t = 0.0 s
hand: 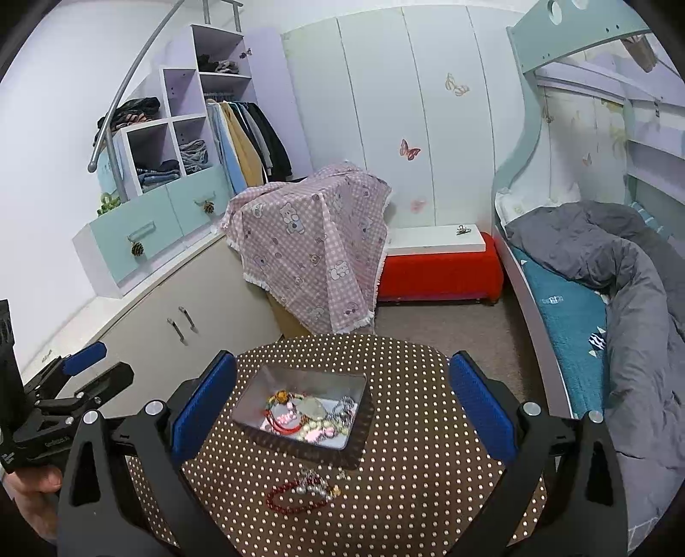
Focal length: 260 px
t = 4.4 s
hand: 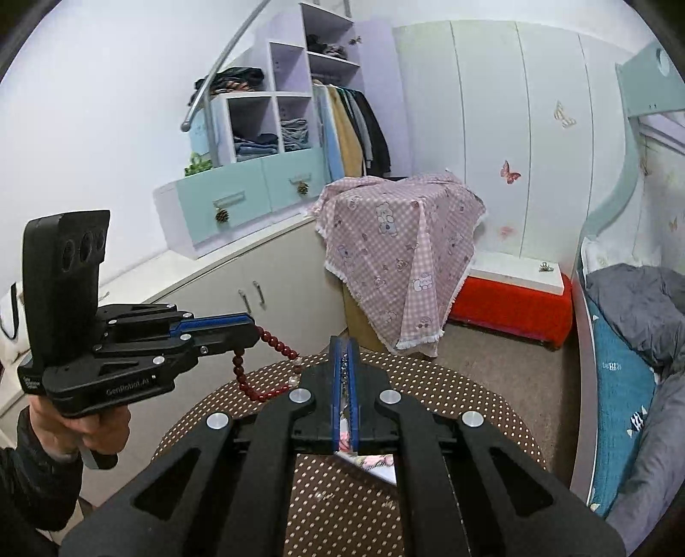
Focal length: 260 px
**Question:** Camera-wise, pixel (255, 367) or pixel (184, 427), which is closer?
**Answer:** pixel (184, 427)

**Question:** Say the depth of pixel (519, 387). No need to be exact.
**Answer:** approximately 992 mm

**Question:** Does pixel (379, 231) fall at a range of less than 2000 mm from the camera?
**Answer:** yes

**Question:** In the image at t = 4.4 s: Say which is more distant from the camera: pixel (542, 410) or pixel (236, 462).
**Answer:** pixel (542, 410)

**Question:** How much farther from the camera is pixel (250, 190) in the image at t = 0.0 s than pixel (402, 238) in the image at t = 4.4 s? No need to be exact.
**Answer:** 196 mm

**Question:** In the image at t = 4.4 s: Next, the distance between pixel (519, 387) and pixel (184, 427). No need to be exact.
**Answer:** approximately 1333 mm

